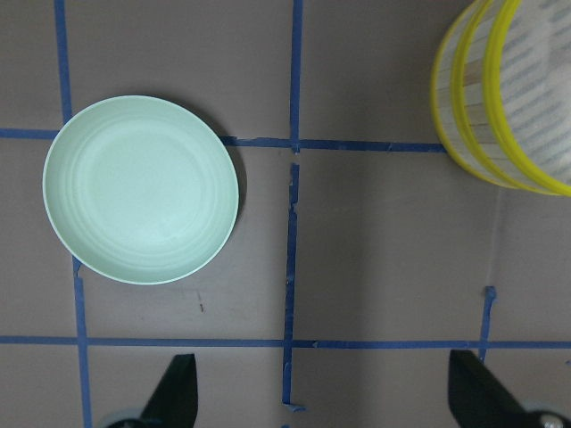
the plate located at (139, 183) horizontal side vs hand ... Left.
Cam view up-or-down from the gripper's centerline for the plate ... Up.
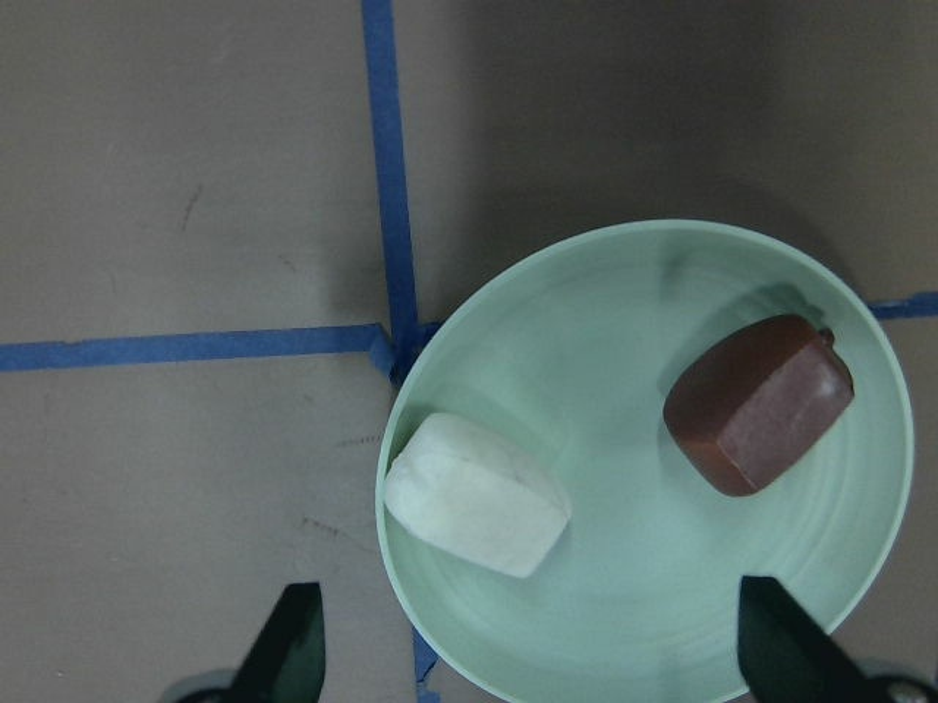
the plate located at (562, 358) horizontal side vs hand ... Right.
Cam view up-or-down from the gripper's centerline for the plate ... Up.
